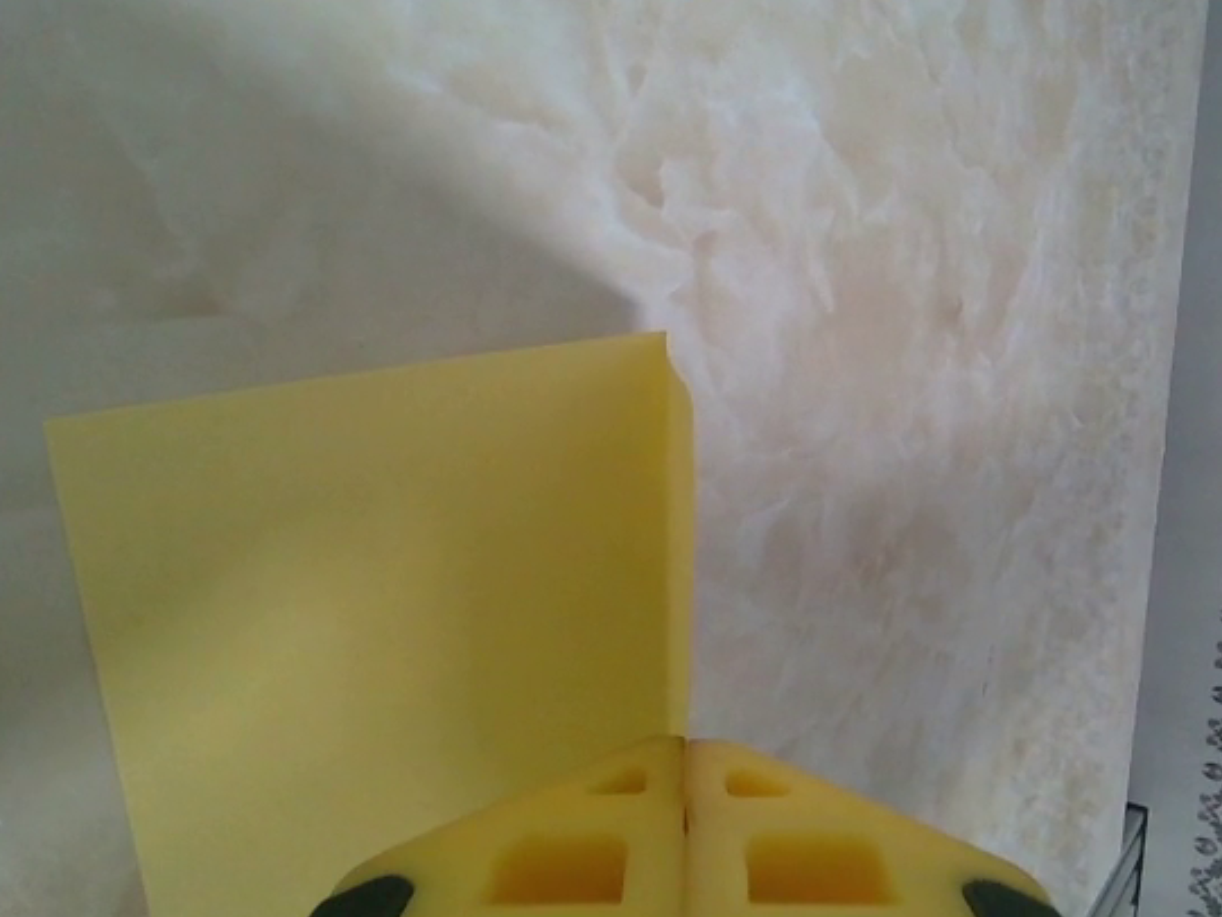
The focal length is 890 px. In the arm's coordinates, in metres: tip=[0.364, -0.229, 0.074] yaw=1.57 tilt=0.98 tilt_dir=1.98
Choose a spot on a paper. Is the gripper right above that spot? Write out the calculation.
Paper: pixel (385, 599)
Where the gripper would land: (364, 670)
Gap right in the picture ≈ 0.004 m
Gap up in the picture ≈ 0.010 m
Picture right, in the arm's axes = (cos(yaw), sin(yaw)) = (cos(1.57), sin(1.57)) = (0.001, 1.000)
Picture up, in the arm's axes = (-sin(yaw), cos(yaw)) = (-1.000, 0.001)
Move = gap right × picture right + gap up × picture up = 0.004 × (0.001, 1.000) + 0.010 × (-1.000, 0.001) = (-0.010, 0.004) m
Target = tip + move = (0.364, -0.229) + (-0.010, 0.004) = (0.354, -0.225) m
Length of the move = √((-0.010)² + 0.004²) = 0.011 m
Lined up (within 0.02 m)? 0.011 < 0.02, so yes
